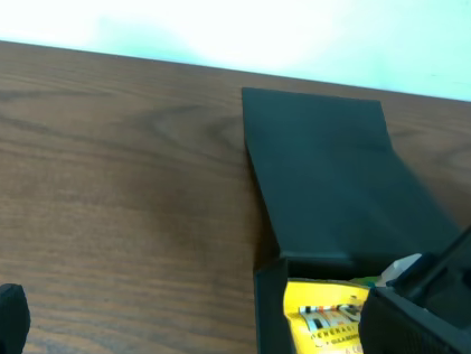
Left or right of the claw is the yellow packet @ x=321, y=303?
Answer: right
how far is the yellow packet @ x=321, y=303 in front of gripper along the direction its pointing
(Unit: cm)
Answer: 15.1 cm
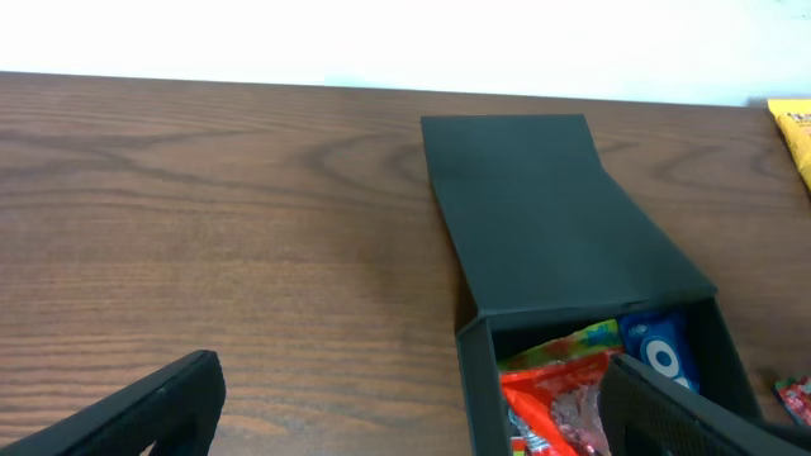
Left or right of the claw is the blue packet @ x=651, y=329?
Answer: right
how far is the lid @ x=561, y=247 in front of gripper along the direction its pointing
(Unit: cm)
Answer: 24.1 cm
